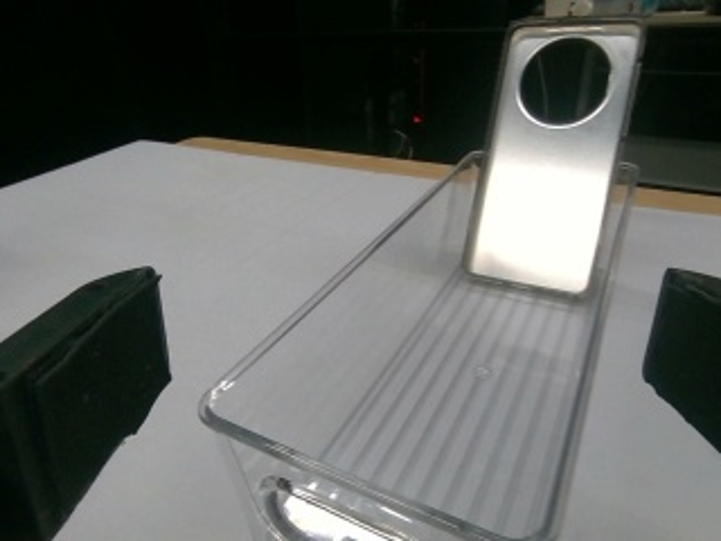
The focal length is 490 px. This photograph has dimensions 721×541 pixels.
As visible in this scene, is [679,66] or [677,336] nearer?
[677,336]

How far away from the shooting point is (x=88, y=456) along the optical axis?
0.07 metres

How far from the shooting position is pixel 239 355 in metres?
0.28

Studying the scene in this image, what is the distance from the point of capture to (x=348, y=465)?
20.6cm

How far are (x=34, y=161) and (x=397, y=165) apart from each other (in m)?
1.08

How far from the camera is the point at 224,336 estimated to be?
29.2cm

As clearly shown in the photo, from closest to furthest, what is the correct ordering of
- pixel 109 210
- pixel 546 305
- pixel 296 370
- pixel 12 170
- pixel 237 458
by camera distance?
pixel 237 458 < pixel 296 370 < pixel 546 305 < pixel 109 210 < pixel 12 170

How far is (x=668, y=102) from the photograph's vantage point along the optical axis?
1.46 metres

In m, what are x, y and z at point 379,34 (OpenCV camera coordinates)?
(0.047, -0.574, 1.191)

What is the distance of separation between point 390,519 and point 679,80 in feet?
5.62

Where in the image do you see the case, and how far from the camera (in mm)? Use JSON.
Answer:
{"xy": [550, 158], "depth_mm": 300}

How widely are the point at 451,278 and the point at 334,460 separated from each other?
0.16 m

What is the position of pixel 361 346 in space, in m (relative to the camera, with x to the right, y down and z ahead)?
(0.001, 0.035, 0.228)

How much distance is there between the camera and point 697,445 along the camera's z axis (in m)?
0.20

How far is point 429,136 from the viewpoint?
2065 mm

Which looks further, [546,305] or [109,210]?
[109,210]

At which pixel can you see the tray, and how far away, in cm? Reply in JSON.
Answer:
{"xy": [429, 373], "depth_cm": 25.1}

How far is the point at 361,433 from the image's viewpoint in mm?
220

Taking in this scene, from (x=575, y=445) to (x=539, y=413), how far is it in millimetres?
110
